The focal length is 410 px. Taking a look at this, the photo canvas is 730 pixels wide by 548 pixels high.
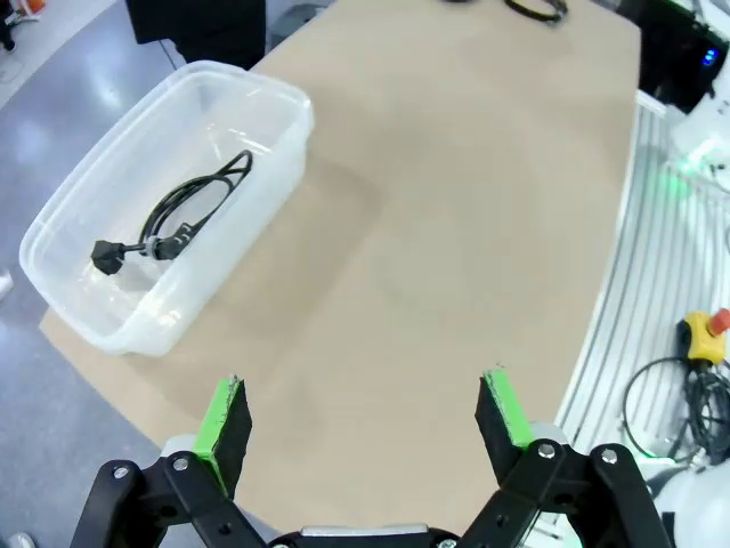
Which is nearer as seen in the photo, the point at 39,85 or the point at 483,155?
the point at 483,155

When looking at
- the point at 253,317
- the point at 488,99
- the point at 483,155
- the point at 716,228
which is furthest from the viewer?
the point at 716,228

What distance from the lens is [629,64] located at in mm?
635

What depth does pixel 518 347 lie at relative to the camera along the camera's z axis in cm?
41.9

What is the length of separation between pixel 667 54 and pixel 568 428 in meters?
1.854

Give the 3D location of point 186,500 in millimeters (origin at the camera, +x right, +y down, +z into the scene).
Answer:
(-42, 51, 81)

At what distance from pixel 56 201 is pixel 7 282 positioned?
1.684 meters

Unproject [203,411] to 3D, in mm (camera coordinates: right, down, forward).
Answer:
(-165, 135, 389)

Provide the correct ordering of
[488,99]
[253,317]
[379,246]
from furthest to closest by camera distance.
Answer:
[488,99], [379,246], [253,317]

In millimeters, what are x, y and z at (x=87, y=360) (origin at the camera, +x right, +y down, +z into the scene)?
(-328, 94, 407)

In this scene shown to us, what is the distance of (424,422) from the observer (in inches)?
15.33

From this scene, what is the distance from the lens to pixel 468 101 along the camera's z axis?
1.838 ft

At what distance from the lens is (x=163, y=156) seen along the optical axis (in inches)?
18.93

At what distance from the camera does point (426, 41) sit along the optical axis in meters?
0.619

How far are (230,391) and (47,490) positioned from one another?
5.542ft

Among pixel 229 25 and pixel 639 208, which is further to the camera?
pixel 229 25

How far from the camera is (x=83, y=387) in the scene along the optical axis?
125.8 centimetres

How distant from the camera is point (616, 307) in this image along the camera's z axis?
59.1 centimetres

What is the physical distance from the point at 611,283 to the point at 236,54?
0.886m

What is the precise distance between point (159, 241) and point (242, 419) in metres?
0.321

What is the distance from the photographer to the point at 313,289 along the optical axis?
44.3 cm

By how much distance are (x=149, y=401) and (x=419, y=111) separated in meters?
0.506

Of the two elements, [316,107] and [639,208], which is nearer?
[316,107]
